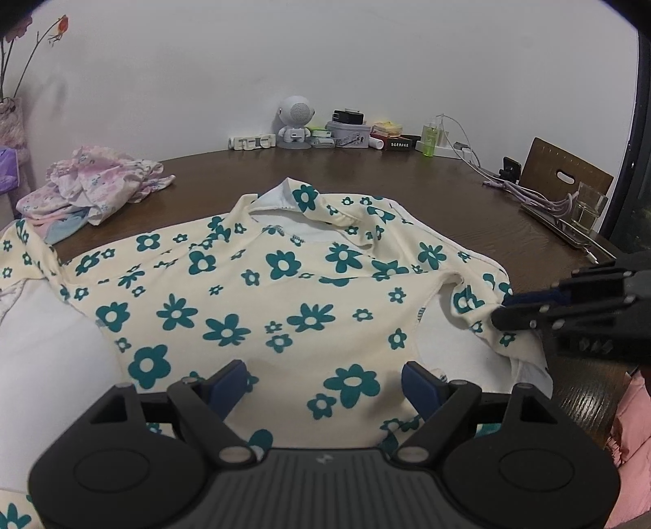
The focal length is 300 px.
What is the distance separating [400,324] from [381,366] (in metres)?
0.04

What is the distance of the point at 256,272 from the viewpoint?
231mm

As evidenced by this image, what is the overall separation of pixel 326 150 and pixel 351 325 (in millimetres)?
601

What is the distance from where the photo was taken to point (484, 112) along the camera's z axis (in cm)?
99.1

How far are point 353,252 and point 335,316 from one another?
0.08 m

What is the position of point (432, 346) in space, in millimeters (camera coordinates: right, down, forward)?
(74, 36, 198)

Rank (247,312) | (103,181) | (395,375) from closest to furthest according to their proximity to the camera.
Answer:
(395,375)
(247,312)
(103,181)

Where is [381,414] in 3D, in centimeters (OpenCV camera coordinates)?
(3.0, 6.3, 15.1)

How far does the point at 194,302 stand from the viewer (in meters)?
0.21

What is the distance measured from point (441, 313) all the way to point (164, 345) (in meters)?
0.20

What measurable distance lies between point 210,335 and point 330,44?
789 mm

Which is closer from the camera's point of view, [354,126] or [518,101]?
[354,126]

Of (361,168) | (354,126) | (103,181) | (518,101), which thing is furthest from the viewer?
(518,101)

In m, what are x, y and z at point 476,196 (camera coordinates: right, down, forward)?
(0.299, -0.194, 0.524)

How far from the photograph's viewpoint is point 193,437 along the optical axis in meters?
0.07

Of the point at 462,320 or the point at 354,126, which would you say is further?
the point at 354,126

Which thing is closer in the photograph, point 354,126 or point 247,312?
point 247,312

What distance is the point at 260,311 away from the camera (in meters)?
0.20

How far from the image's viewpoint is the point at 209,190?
401 mm

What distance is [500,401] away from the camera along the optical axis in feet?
0.29

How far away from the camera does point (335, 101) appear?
70.1 cm

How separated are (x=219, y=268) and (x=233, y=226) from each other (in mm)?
61

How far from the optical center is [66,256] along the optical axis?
24.8 cm
